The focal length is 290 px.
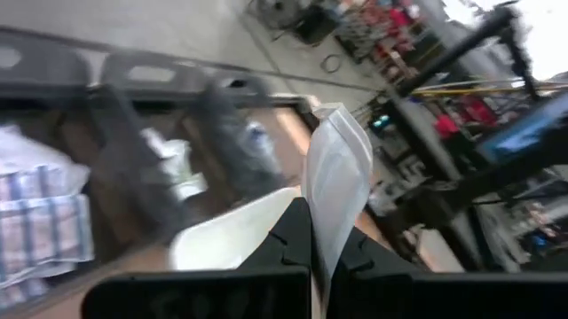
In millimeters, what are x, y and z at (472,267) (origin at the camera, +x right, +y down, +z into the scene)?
(539, 305, 825)

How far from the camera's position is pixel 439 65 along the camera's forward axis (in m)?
0.94

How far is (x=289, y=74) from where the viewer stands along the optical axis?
3.27 m

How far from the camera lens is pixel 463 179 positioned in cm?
55.5

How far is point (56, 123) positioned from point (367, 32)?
15.597 ft

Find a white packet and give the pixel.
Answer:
[335, 177]

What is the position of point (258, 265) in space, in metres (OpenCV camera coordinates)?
(-0.006, 0.022, 0.060)

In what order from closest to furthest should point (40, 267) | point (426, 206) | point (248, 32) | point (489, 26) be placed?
point (40, 267) → point (426, 206) → point (489, 26) → point (248, 32)

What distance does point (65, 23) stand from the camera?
154.9 cm

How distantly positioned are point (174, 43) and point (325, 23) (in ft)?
8.09

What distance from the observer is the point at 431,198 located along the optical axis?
57.7cm

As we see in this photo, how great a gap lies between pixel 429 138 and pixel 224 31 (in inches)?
98.94

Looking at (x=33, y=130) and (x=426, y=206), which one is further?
(x=426, y=206)

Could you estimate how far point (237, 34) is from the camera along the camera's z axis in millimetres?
3001

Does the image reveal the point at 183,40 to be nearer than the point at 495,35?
No

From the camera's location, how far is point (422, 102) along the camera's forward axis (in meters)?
1.13

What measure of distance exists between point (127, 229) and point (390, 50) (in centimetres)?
473.0

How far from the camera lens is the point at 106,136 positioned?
0.31m
